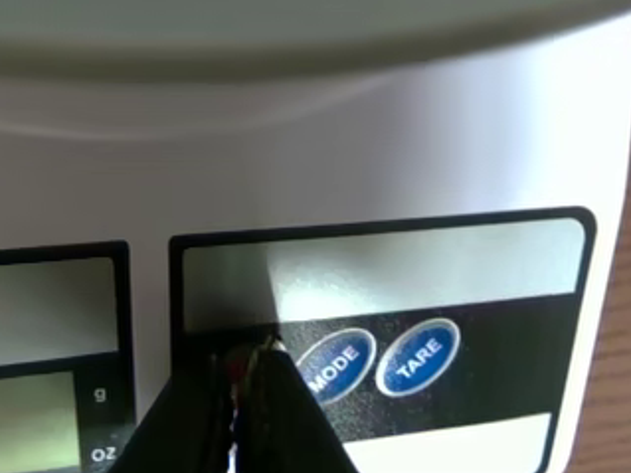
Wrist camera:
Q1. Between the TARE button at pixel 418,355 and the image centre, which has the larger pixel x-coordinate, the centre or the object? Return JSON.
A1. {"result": "the object"}

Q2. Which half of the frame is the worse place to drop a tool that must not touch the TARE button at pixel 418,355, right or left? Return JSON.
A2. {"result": "right"}

